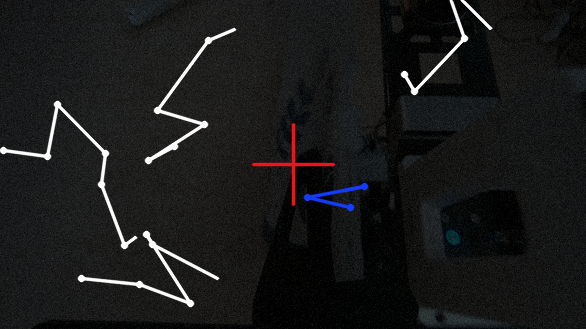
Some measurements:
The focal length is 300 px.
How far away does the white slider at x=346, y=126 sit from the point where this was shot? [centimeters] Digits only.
8.4

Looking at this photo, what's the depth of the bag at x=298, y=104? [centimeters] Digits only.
14.7

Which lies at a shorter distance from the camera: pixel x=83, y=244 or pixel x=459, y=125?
pixel x=83, y=244

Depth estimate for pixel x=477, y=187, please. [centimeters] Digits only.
25.1

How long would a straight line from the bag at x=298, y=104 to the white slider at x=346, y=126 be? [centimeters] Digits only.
6.7

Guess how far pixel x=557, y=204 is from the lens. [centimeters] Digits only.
15.6

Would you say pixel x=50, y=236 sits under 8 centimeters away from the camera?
no

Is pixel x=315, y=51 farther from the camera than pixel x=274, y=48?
no

